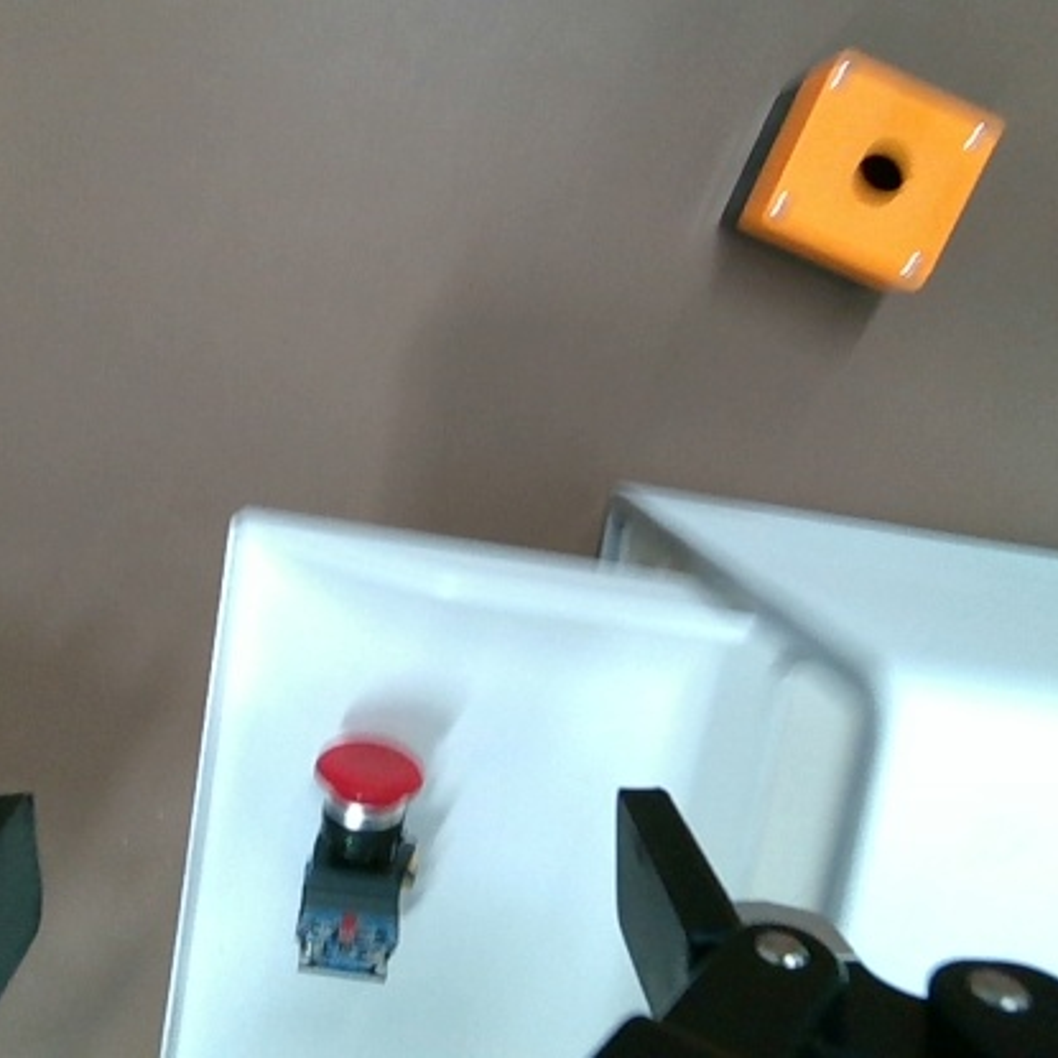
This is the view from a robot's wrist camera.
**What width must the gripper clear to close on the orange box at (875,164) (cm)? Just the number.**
8.4

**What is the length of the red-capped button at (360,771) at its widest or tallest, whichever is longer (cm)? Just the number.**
3.6

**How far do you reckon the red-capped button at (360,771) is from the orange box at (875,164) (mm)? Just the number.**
332

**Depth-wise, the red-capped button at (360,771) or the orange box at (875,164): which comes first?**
red-capped button

